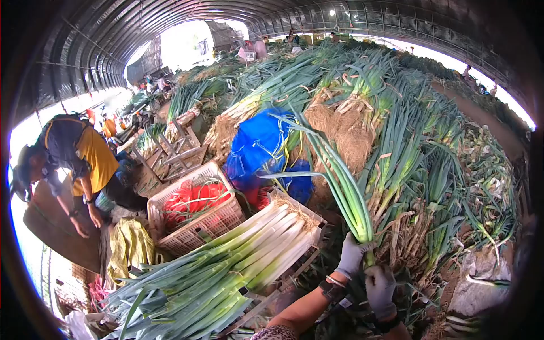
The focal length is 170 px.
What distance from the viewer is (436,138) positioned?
0.98 metres

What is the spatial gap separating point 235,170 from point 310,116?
0.59m

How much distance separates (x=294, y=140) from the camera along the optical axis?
1116 mm

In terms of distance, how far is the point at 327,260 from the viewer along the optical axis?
69.8 cm

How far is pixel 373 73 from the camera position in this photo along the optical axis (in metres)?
1.01

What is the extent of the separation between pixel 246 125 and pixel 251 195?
0.51m

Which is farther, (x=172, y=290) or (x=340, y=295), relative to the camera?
(x=172, y=290)

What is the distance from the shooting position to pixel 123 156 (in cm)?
169.2

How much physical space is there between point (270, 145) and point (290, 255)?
27.36 inches

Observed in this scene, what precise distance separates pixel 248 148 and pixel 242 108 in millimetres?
371

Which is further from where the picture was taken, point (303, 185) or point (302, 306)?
point (303, 185)

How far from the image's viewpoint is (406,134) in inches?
35.57

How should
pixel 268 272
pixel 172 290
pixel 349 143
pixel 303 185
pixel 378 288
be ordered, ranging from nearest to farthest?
pixel 378 288, pixel 172 290, pixel 268 272, pixel 349 143, pixel 303 185

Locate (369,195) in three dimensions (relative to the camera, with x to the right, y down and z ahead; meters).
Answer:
(0.526, 0.134, 0.881)

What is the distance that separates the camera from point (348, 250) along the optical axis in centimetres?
37.6

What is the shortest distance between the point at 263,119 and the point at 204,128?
585 millimetres

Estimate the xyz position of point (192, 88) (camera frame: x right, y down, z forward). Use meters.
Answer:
(-1.215, -1.218, 2.116)

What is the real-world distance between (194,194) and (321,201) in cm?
77.6

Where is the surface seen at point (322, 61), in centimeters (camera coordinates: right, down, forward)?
(54.0, -129.4, 170.2)

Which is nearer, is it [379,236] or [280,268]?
[280,268]

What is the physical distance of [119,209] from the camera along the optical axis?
1235 millimetres

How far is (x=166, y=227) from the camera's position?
0.89 meters

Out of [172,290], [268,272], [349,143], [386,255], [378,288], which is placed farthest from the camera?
[349,143]
